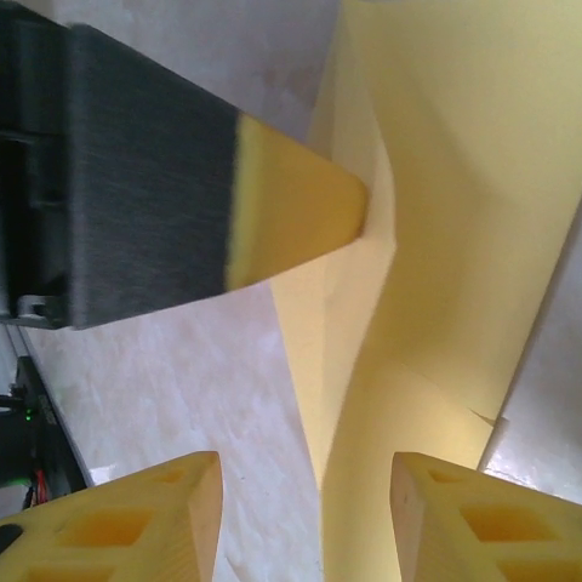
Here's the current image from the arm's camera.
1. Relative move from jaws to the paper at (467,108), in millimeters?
In the end effector's own frame, reaching the paper at (467,108) takes a move of 42 millimeters to the right, 63 millimeters up and 63 millimeters forward.
